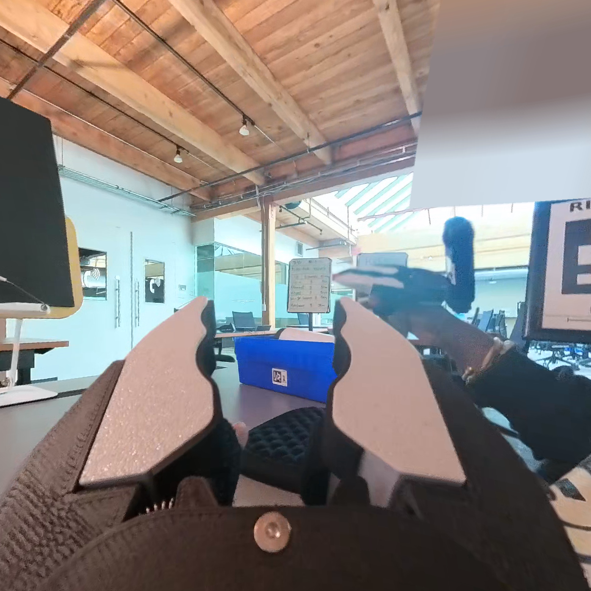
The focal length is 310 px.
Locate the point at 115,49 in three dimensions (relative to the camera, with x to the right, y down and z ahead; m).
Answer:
(-1.739, -2.328, 3.055)

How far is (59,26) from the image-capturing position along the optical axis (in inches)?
106.95

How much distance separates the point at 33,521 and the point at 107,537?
0.056ft

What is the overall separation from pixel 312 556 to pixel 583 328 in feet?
2.187

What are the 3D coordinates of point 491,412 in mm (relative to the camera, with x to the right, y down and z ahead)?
(276, 171, 440)

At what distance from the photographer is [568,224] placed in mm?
610

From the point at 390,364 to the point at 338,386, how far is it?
1.8 centimetres

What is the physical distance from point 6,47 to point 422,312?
4.544 metres

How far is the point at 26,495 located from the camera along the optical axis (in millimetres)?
51

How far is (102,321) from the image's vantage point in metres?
4.583

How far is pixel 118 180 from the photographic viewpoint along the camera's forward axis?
16.246 ft

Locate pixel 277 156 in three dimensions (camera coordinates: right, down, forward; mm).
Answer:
(-310, -2144, 5035)

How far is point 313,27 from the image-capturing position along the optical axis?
2.970m

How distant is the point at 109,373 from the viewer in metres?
0.081

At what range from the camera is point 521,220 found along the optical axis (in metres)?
5.323

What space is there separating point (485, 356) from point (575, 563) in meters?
0.405

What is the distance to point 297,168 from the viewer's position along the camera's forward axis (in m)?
5.189

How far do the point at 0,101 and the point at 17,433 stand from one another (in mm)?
664
